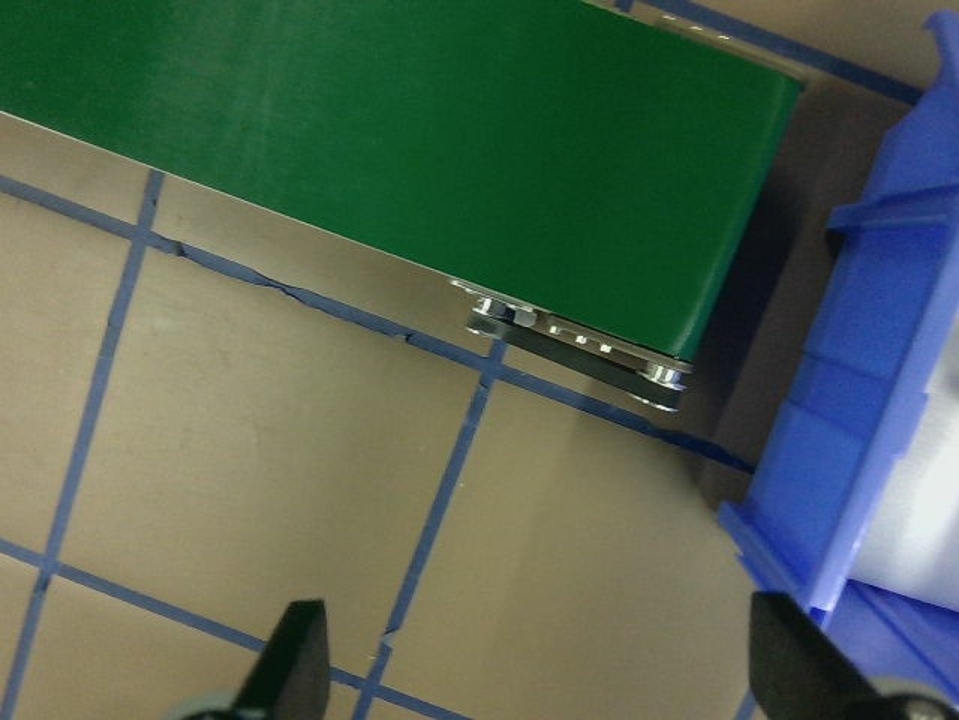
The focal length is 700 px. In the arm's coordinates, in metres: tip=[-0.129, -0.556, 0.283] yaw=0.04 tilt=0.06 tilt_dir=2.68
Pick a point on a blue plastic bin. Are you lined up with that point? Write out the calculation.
Blue plastic bin: at (847, 420)
Going straight down, the gripper lands at: (526, 413)
Offset right in the image: about 0.155 m
Offset up in the image: about 0.009 m
Image right, in the arm's axes = (cos(yaw), sin(yaw)) = (cos(0.04), sin(0.04)) = (0.999, 0.040)
Image up, in the arm's axes = (-sin(yaw), cos(yaw)) = (-0.040, 0.999)
Move = offset right * image right + offset up * image up = 0.155 * (0.999, 0.040) + 0.009 * (-0.040, 0.999) = (0.154, 0.015) m
New position = tip + move = (-0.129, -0.556) + (0.154, 0.015) = (0.025, -0.541) m
Length of the move = sqrt(0.154^2 + 0.015^2) = 0.155 m
Lined up (within 0.02 m)? 0.155 >= 0.02, so no
